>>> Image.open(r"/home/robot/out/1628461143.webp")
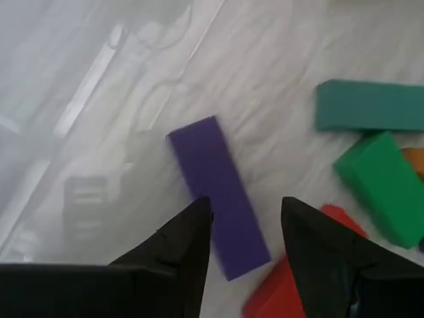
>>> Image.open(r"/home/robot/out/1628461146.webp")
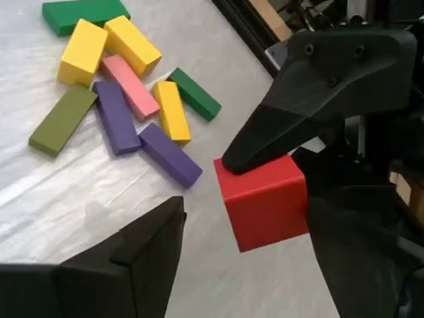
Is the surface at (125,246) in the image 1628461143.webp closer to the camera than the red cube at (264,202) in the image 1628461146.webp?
No
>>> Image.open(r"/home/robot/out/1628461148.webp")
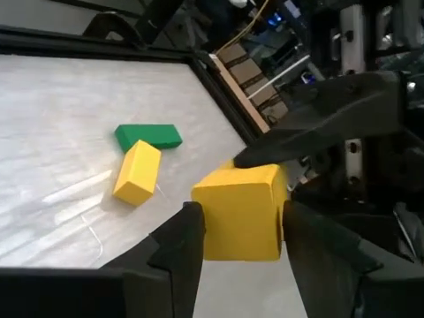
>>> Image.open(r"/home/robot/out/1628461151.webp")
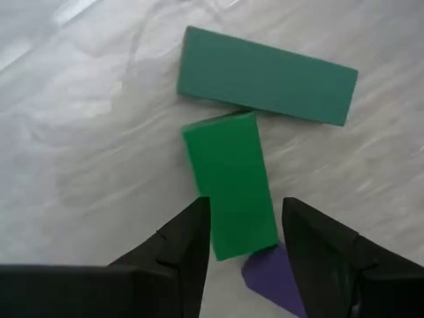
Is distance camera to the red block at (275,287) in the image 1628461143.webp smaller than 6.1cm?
No
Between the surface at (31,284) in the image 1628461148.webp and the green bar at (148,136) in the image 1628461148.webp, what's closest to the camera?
The surface at (31,284) in the image 1628461148.webp
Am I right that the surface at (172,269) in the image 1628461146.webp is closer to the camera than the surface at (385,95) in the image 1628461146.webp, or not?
Yes
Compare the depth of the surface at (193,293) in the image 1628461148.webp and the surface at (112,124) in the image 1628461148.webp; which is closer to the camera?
The surface at (193,293) in the image 1628461148.webp
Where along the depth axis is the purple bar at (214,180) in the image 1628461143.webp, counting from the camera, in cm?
Approx. 13.8cm
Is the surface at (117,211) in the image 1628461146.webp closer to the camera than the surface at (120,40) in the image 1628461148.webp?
Yes
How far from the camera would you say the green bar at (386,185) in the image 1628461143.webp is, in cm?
Approx. 15.0cm
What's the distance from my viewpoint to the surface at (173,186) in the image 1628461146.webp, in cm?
Approx. 30.1cm
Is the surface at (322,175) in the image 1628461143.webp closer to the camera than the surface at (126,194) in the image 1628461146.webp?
Yes
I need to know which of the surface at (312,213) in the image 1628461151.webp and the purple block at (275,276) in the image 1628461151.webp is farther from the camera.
The purple block at (275,276) in the image 1628461151.webp
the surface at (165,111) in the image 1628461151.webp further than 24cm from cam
No
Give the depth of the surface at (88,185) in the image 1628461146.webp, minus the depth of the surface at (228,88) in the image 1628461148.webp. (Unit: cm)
-35.4cm
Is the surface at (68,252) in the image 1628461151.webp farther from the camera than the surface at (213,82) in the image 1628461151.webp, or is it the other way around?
The surface at (68,252) in the image 1628461151.webp
